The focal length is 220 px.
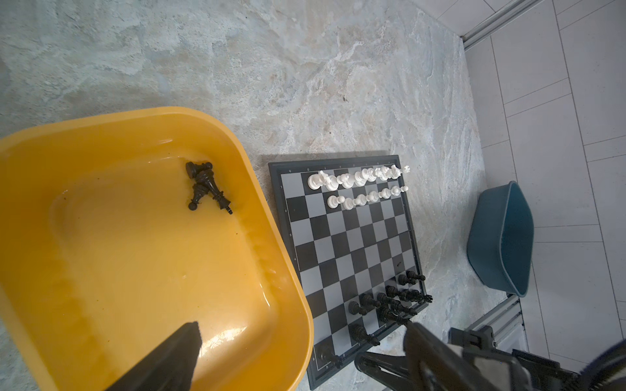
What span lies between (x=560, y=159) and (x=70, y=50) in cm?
93.1

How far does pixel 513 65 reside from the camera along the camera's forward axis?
615 mm

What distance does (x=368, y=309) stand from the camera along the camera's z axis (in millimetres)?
307

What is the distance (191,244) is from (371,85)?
39.2cm

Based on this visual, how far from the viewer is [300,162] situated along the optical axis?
28.0cm

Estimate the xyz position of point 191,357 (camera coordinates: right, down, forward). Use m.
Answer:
(-0.042, 0.053, 0.084)

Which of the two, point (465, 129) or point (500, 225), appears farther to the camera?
point (465, 129)

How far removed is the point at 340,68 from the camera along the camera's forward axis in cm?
36.9

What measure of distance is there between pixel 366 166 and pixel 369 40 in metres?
0.25

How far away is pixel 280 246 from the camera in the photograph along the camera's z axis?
0.663 feet

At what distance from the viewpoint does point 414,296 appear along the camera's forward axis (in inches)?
13.48

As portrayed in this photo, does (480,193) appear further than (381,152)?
Yes

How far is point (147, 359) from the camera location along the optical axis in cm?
7.0

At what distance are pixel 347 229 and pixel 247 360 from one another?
0.614 ft

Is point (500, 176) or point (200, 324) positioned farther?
point (500, 176)

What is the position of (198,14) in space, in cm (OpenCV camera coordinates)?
(-12.2, -21.3, 25.8)

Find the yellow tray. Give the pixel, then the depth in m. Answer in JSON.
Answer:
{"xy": [136, 253], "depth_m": 0.198}

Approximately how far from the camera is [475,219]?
53.7 centimetres
